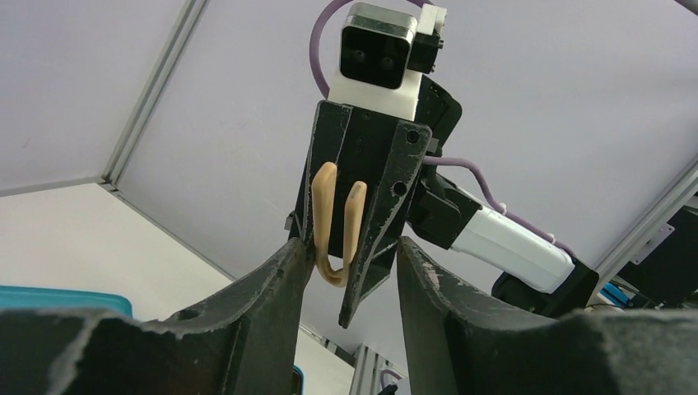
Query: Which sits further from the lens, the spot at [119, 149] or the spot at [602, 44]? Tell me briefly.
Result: The spot at [119, 149], I'd say.
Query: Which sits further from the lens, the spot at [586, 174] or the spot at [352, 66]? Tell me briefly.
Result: The spot at [586, 174], I'd say.
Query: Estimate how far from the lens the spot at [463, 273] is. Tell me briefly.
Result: About 30.9 inches from the camera.
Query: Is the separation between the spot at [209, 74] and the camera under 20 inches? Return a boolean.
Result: false
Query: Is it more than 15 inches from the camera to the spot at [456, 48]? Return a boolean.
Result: true
